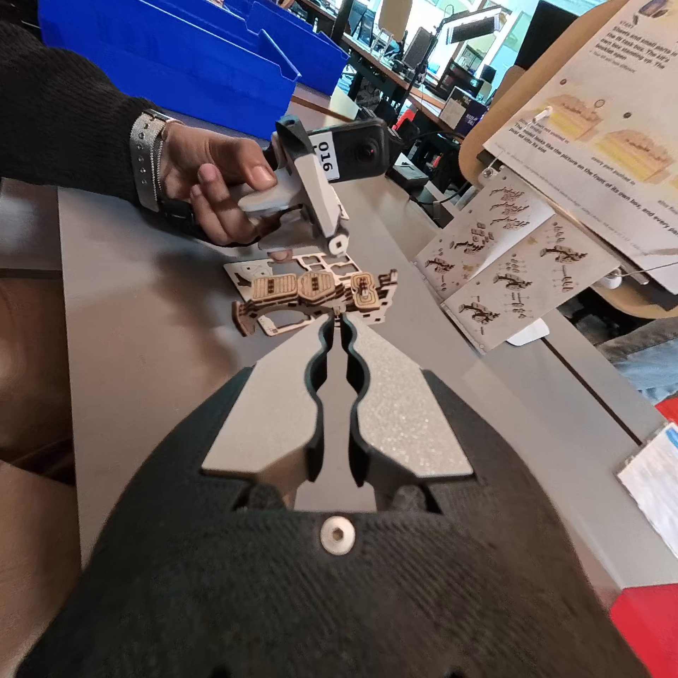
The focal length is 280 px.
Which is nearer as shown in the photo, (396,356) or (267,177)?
(396,356)

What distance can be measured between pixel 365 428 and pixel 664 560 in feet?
1.406

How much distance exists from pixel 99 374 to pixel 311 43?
98.2 centimetres

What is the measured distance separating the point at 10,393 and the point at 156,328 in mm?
172

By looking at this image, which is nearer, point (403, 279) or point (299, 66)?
point (403, 279)

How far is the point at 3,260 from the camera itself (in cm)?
63.4

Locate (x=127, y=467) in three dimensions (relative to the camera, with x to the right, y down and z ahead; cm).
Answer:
(-11.6, 7.0, 15.6)

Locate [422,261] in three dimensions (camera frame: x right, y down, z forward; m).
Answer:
(0.127, -0.118, 0.430)

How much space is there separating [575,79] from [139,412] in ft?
1.863

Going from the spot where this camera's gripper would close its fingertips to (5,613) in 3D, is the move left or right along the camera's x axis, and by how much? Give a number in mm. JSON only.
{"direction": "left", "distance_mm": 198}

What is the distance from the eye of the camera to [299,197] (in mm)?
179

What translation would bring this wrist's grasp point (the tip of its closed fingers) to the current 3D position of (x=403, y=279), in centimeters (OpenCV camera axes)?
(9.1, -6.9, 25.0)

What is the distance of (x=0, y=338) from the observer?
0.261m

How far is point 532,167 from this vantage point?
0.356m

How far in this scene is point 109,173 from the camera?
0.245 m

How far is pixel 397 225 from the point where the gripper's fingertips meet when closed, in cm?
41.8

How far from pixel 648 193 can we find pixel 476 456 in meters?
0.424

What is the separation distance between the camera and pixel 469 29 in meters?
1.677

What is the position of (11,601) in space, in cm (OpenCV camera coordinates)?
(-19.8, 15.9, 17.2)

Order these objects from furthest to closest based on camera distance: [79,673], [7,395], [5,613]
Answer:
[7,395]
[5,613]
[79,673]

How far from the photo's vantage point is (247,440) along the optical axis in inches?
2.78

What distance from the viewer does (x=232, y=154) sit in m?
0.199

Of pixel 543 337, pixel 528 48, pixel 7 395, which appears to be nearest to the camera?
pixel 7 395

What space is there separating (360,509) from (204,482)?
16.3cm

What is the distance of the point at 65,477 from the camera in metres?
0.290

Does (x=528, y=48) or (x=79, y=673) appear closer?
(x=79, y=673)

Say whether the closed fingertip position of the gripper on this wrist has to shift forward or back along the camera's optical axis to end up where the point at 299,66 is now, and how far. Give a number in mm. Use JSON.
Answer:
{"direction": "forward", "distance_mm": 629}
